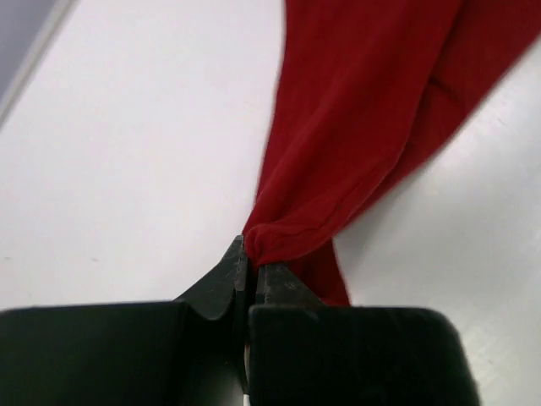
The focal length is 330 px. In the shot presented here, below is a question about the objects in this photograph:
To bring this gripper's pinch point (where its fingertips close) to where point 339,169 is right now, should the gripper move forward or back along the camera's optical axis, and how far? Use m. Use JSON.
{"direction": "forward", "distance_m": 0.047}

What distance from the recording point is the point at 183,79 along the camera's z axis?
0.315 m

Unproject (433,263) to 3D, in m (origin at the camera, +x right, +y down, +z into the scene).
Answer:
(0.108, 0.038, 0.222)

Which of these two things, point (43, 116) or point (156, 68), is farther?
point (43, 116)

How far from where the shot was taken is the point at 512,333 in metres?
0.202

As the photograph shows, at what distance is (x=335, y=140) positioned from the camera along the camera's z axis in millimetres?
202

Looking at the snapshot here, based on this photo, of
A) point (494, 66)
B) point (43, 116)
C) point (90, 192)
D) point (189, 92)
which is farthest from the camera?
point (43, 116)

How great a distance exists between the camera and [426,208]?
0.742ft

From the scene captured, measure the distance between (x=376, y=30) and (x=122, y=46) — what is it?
0.888ft

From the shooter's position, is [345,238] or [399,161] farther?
[345,238]

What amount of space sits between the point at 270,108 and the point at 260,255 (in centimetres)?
18.8

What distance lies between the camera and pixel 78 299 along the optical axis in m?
0.343

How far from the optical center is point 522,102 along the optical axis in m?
0.210

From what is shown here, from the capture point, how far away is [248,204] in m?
0.278

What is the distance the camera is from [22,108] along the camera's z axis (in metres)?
0.405

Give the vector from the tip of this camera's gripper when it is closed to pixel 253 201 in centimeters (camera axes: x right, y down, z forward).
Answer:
(-1.1, -2.1, 12.6)

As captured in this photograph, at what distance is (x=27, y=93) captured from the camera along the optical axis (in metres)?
0.404

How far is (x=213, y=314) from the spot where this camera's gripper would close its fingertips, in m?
0.083

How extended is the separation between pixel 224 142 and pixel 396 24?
0.521ft

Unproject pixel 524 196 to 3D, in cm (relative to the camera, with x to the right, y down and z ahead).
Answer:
(15.8, -0.7, 20.6)

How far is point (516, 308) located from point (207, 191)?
0.790ft

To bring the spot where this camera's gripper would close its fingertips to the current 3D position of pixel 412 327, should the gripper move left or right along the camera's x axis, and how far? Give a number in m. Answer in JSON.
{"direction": "right", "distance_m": 0.019}

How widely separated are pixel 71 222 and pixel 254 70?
25.3 centimetres

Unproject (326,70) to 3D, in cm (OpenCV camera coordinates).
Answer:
(3.8, -9.8, 23.5)

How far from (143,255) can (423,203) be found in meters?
0.249

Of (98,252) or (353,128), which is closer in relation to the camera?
(353,128)

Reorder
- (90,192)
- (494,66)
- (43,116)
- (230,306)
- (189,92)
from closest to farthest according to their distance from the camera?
(230,306) < (494,66) < (189,92) < (90,192) < (43,116)
